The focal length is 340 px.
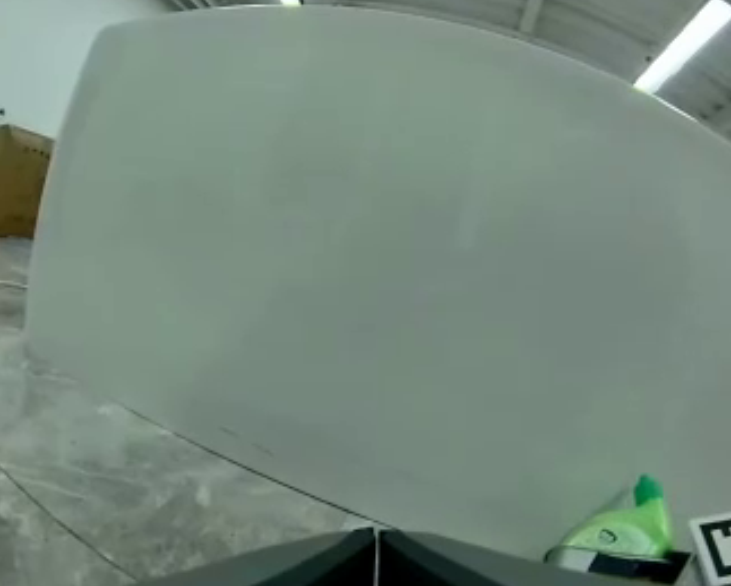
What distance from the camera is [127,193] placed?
16.16 inches

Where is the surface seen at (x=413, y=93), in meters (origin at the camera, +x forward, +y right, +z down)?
(0.343, 0.048, -0.209)

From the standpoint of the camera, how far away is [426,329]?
336mm

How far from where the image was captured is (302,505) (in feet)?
1.093

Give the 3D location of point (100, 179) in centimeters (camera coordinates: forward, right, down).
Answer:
(42.3, -37.3, -17.6)

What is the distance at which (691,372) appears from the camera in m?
0.282

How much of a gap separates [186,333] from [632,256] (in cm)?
50.2

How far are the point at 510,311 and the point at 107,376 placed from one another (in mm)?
529

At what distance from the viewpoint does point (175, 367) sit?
0.391m

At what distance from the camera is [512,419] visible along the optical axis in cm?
31.8

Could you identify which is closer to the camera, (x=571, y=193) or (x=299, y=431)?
(x=571, y=193)

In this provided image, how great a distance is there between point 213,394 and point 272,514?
159 millimetres

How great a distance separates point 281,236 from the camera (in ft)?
1.201

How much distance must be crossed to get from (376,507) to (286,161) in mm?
402

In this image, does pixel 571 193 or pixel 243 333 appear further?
pixel 243 333

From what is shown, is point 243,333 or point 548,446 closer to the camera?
point 548,446

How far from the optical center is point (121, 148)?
1.364 ft

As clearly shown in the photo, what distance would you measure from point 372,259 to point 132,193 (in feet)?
1.099

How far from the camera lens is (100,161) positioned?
1.391ft

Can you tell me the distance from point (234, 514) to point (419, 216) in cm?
35.6

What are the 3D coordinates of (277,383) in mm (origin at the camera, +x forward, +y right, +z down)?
(365, -99, 99)
